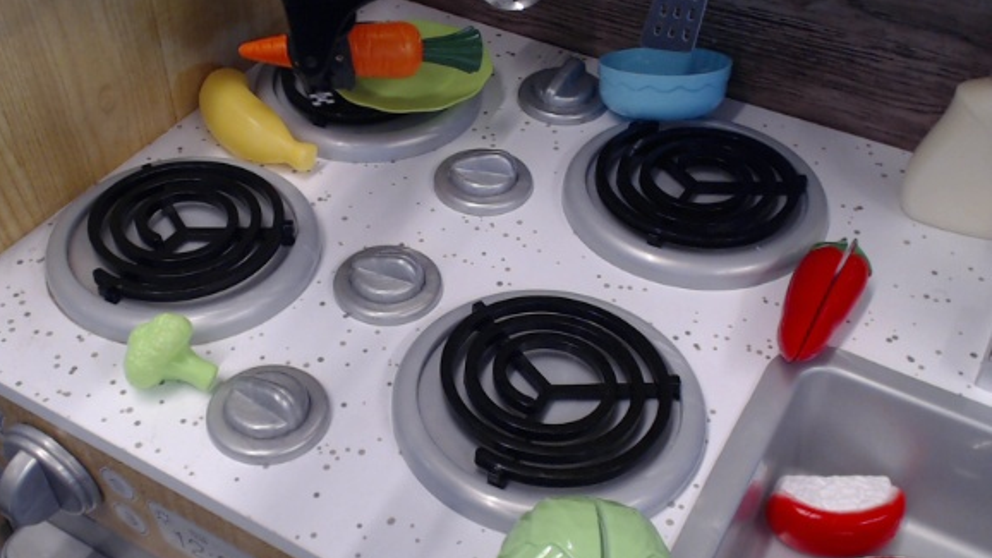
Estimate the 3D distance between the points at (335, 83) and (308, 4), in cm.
5.7
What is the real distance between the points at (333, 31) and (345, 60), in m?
0.02
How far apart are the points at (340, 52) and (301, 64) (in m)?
0.03
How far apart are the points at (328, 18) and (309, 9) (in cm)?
1.1
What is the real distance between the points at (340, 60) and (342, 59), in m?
0.002
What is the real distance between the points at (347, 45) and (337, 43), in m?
0.009
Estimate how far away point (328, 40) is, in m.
0.48
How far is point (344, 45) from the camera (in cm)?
50.2
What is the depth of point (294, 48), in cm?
48.5
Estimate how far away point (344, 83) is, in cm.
54.1
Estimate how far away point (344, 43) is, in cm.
50.2
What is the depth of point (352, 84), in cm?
53.2
